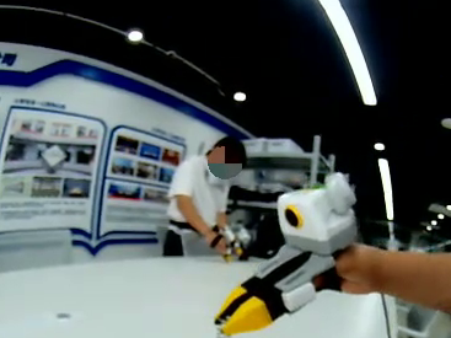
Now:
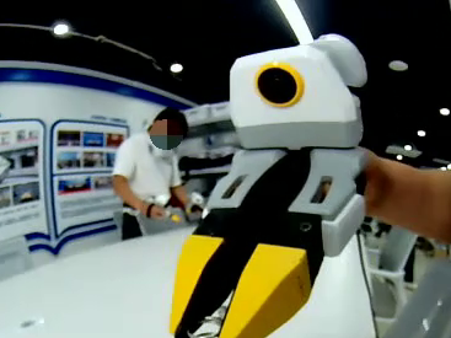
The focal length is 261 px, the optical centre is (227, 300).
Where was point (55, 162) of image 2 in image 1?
[110, 166]
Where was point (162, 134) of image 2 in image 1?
[220, 162]
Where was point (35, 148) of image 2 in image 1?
[92, 146]
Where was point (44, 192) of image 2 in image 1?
[94, 192]
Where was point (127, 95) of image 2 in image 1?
[188, 114]
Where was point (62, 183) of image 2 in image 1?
[112, 187]
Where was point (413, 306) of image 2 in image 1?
out of view
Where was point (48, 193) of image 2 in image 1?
[97, 194]
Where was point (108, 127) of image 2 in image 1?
[166, 142]
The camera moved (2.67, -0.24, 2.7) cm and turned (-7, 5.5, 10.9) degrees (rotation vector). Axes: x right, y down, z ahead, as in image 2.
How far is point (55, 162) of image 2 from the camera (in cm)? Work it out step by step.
Match in image 1: (110, 166)
Lens distortion: too large to triangulate
Depth ≈ 170.9 cm
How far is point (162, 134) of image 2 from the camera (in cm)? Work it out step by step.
Match in image 1: (220, 162)
Lens distortion: too large to triangulate
Depth ≈ 118.7 cm
